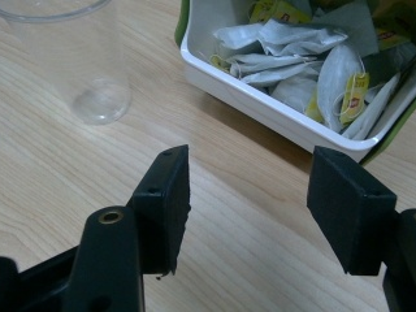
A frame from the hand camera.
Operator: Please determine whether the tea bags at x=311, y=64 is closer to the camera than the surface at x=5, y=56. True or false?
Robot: true
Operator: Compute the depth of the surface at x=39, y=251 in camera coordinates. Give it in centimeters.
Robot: 17.2
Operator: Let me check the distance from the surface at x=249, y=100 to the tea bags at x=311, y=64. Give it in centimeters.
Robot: 5.6
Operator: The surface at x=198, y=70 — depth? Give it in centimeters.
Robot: 17.8
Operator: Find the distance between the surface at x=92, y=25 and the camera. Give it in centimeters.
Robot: 16.0
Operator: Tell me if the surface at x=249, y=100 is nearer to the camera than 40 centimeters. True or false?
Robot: true
